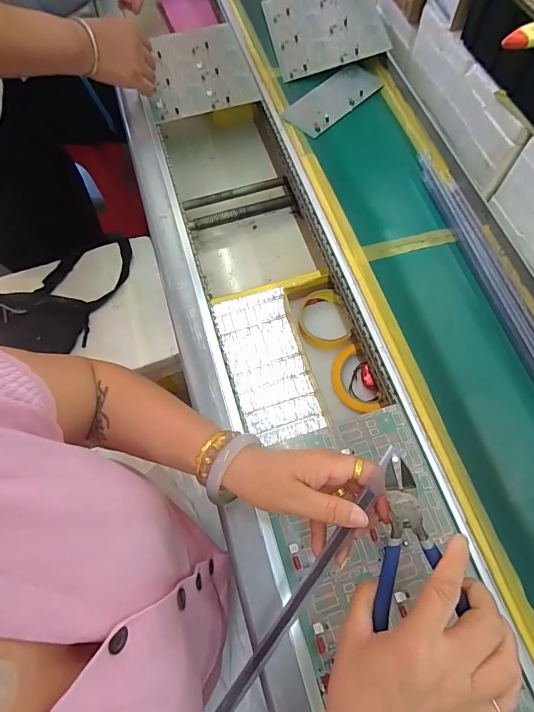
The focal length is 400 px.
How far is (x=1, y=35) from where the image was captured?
18.07 inches

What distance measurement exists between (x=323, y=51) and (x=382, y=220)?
341 mm

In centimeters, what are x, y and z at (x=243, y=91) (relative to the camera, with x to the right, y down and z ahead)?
(-3.5, -43.6, 68.1)

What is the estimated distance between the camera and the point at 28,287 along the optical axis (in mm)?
775

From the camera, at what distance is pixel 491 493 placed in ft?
1.293

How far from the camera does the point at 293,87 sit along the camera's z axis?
26.54 inches

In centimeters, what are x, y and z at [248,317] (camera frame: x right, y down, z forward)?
(-2.5, -5.7, 62.1)

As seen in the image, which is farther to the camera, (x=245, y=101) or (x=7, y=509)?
(x=245, y=101)

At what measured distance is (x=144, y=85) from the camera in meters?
0.605

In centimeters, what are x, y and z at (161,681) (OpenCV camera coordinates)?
(-6.7, 21.1, 25.4)

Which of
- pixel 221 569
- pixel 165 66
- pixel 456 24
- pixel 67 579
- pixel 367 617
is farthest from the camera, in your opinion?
pixel 165 66

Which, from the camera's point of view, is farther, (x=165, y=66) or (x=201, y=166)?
(x=201, y=166)

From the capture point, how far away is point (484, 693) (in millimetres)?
216

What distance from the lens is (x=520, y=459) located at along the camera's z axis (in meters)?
0.408

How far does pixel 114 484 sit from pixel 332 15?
32.04 inches

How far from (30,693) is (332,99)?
2.442ft

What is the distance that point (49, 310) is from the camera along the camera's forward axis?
2.437 ft

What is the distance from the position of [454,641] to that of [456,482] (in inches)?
8.03

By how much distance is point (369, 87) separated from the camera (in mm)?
643

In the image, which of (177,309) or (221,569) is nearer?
(221,569)

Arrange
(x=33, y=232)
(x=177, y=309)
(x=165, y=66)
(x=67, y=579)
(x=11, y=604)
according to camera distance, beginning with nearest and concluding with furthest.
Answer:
(x=11, y=604) < (x=67, y=579) < (x=177, y=309) < (x=165, y=66) < (x=33, y=232)

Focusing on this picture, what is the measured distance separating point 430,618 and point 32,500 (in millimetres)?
246

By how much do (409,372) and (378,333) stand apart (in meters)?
0.063
